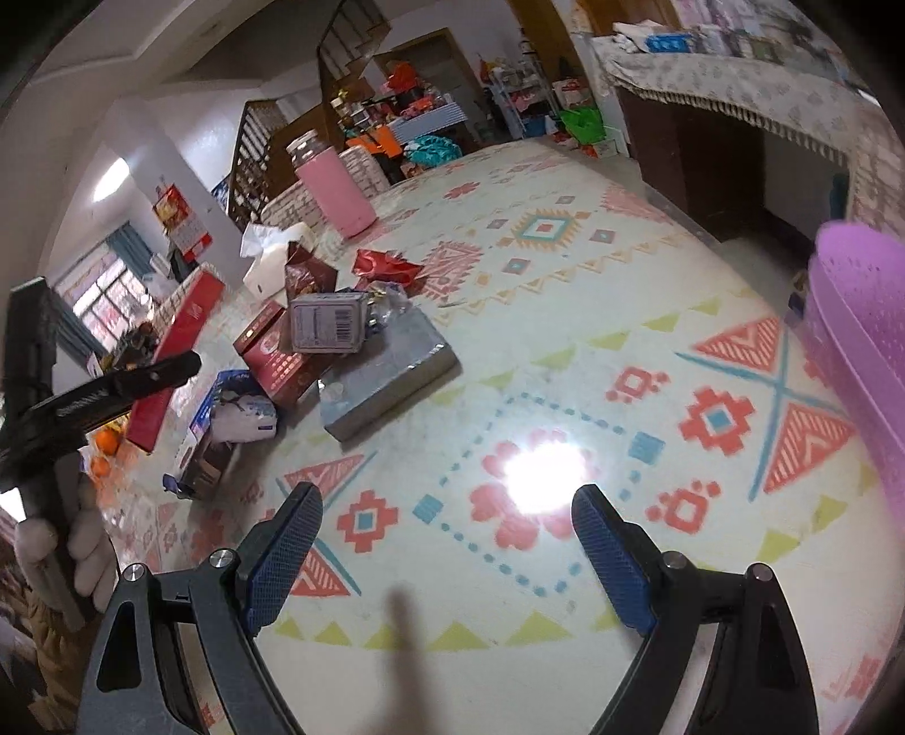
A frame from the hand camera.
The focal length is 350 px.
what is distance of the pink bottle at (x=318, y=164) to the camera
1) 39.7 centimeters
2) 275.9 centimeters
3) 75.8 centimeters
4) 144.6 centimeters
1
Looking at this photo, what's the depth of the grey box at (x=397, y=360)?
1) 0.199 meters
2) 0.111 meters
1
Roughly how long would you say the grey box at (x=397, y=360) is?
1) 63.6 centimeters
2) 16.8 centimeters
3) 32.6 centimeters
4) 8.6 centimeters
4
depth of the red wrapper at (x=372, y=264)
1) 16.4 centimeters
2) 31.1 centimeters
2
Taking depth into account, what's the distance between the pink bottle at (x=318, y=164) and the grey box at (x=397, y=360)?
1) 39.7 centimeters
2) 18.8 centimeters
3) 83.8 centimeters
1
